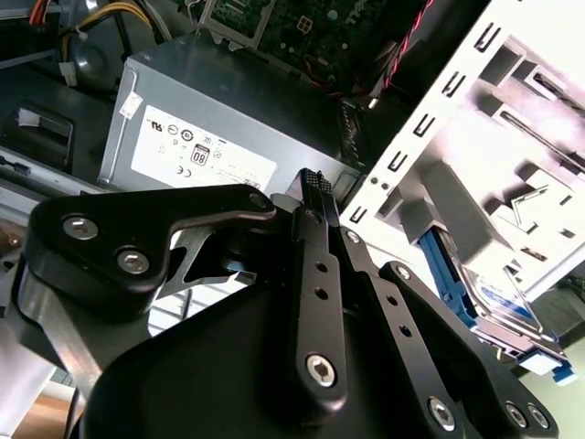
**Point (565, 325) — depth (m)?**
1.638 metres

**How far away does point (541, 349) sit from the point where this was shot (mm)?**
291 millimetres

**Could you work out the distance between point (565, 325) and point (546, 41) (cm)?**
180.6 centimetres

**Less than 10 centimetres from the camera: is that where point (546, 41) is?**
no

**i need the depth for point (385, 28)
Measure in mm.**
239 millimetres

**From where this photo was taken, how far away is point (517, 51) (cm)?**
27.7 centimetres

